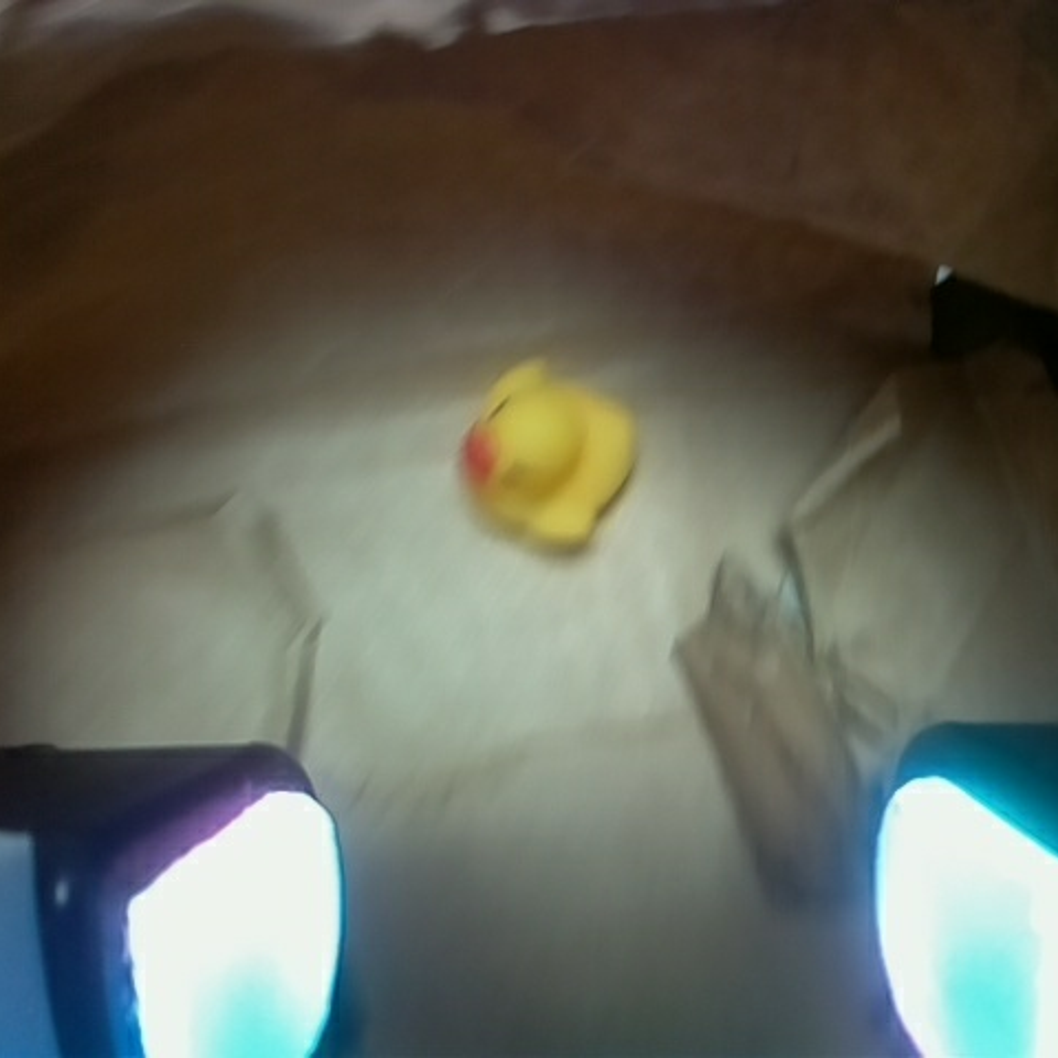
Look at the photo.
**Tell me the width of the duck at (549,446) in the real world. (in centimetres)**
3.1 cm

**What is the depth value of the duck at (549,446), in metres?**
0.133 m

